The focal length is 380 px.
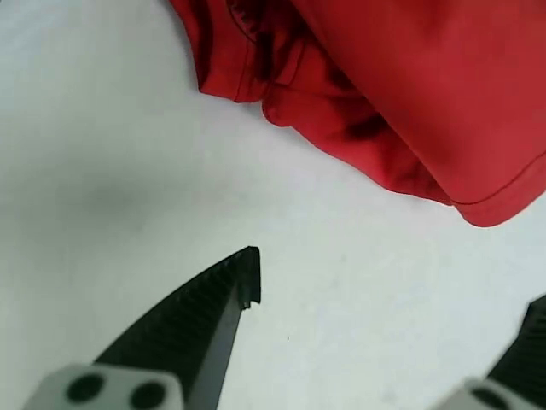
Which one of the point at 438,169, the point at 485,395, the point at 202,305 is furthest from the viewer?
the point at 438,169

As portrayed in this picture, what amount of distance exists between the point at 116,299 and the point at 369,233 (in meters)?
0.122

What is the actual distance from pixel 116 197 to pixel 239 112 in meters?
0.066

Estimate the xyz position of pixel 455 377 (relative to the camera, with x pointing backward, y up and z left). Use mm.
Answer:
(-204, -91, -92)

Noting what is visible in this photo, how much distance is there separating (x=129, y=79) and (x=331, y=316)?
14.3cm

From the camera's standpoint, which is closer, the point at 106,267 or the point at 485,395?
the point at 485,395

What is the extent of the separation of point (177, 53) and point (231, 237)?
0.083m

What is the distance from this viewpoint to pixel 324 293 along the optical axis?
0.618ft

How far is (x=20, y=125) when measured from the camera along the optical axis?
16.1 centimetres

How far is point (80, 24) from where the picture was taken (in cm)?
15.6

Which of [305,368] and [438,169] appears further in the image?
[305,368]

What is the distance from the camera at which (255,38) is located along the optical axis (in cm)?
16.3

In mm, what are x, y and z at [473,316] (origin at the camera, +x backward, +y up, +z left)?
(-199, -57, -99)

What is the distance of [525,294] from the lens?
20.0cm

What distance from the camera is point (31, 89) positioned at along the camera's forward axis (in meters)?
0.159

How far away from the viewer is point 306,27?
15.6 centimetres

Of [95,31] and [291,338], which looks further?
[291,338]

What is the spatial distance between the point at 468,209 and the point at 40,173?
18.3cm

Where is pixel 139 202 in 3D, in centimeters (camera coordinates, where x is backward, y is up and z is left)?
(-17.1, 0.1, 6.3)

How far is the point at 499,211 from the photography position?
16.2 centimetres

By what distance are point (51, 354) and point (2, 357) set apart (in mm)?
23

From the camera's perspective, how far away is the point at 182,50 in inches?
6.34

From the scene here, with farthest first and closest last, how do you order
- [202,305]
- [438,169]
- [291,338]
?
[291,338] → [438,169] → [202,305]
